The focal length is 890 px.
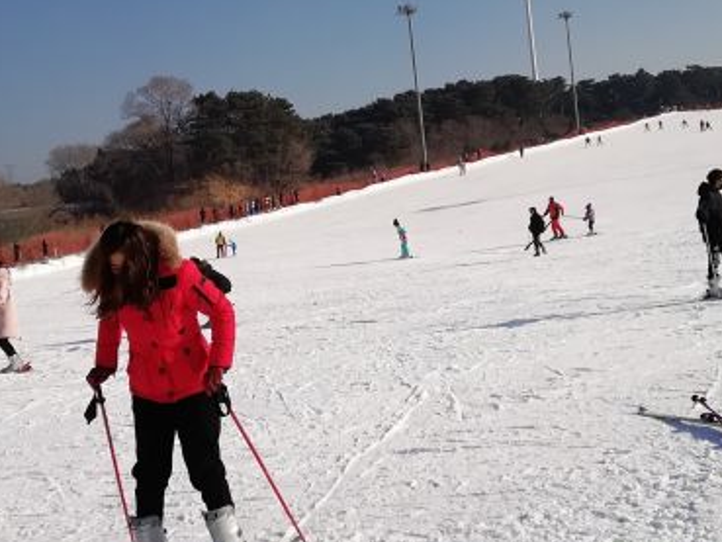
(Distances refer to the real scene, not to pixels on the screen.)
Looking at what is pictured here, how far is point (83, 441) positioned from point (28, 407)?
1910 millimetres

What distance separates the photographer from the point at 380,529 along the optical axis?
4.56 m

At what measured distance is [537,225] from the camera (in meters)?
21.5

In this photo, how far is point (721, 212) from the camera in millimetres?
11237

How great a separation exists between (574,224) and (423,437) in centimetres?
2557

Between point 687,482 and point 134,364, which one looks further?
point 687,482

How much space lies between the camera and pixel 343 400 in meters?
7.79

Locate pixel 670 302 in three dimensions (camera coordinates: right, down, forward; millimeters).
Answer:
(3905, 381, 11444)

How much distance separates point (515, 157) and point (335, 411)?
5927 centimetres

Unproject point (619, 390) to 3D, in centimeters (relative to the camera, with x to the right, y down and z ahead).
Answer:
(200, 92, 707)

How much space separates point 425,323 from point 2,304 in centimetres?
546

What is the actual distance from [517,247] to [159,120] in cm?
5888

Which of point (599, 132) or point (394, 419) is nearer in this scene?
point (394, 419)

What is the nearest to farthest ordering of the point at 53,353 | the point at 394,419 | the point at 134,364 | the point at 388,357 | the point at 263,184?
the point at 134,364 → the point at 394,419 → the point at 388,357 → the point at 53,353 → the point at 263,184

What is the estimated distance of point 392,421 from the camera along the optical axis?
6855 mm

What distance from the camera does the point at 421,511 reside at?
477 centimetres

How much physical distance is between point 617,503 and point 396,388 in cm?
362

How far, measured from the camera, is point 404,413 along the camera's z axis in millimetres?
7076

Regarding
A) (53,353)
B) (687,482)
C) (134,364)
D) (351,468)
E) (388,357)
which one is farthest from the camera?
(53,353)

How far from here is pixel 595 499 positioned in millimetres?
4692

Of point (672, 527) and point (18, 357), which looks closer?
point (672, 527)

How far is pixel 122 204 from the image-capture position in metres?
74.5

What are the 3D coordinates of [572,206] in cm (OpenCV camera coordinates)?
(869, -269, 3680)
